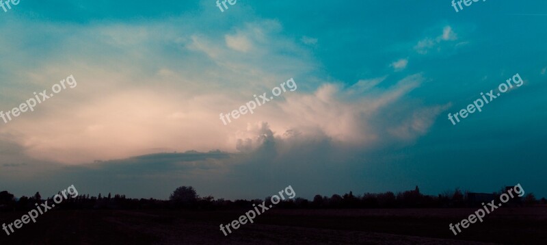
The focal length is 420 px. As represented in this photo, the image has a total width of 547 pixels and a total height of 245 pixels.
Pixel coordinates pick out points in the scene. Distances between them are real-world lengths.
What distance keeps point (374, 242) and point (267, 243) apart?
25.9 ft

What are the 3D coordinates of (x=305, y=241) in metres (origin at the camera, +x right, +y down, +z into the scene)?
(2.53, 9.23, 32.97)

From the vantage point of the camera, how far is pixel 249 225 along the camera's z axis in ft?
167

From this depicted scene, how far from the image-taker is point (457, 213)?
2576 inches

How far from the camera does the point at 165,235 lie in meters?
37.5

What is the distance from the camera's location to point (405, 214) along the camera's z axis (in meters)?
68.8

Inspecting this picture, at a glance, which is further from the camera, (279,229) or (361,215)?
(361,215)

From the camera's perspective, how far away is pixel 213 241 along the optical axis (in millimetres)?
33344

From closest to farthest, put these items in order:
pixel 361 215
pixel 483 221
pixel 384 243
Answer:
1. pixel 384 243
2. pixel 483 221
3. pixel 361 215

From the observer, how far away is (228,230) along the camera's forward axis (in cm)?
4422

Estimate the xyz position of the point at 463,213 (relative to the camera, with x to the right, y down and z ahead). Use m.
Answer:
(28.37, 13.60, 63.12)

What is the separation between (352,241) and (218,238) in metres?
11.2

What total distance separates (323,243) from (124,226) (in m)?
28.1

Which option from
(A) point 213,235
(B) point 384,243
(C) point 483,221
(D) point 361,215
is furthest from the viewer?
(D) point 361,215

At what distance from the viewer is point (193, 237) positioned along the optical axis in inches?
1449

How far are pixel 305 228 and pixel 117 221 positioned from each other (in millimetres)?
30633

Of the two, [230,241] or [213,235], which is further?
[213,235]

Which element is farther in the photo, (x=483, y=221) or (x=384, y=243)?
(x=483, y=221)

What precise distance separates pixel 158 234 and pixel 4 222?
29672 millimetres

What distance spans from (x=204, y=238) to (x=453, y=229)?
76.4ft

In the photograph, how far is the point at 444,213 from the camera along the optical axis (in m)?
64.9

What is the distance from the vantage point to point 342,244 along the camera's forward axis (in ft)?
99.7

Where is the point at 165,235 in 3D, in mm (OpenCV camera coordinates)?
(-9782, 10153, 38250)
